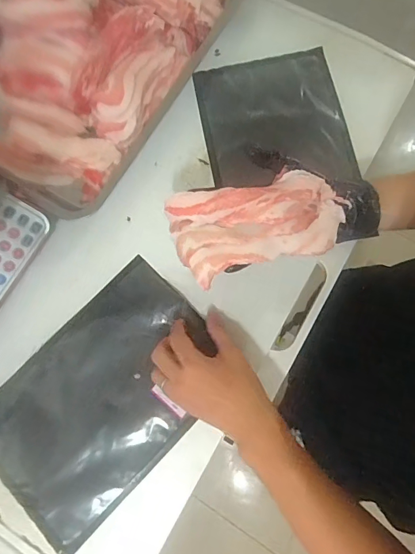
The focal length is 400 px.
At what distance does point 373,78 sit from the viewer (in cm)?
58.5

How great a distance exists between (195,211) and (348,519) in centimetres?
33.6

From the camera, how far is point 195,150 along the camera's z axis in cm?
56.8

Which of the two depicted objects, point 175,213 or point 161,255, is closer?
point 175,213

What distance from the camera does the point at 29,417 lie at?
0.516 meters

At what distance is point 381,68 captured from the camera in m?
0.577

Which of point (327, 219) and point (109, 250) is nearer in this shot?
point (327, 219)

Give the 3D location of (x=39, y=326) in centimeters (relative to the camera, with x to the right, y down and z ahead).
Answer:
(-22.1, 6.3, 54.2)

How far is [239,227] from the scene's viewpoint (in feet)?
1.476

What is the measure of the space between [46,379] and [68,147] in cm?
31.4

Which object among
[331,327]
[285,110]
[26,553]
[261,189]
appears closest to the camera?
[261,189]

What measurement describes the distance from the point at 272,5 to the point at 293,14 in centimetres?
3.7

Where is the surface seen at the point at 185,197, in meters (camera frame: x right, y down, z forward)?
(-0.026, -0.092, 0.457)

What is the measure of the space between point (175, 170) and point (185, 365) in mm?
273

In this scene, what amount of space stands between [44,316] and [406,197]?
0.477 metres

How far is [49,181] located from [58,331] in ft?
0.698

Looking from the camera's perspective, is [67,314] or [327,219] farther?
[67,314]

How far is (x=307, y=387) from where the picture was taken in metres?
0.722

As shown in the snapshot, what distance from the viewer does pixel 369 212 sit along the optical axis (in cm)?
45.8

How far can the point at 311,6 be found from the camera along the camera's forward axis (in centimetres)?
107.1

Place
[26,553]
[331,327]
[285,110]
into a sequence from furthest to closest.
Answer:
[331,327]
[285,110]
[26,553]

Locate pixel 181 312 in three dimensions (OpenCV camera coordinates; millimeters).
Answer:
(-34, 44, 531)

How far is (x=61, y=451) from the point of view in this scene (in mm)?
509
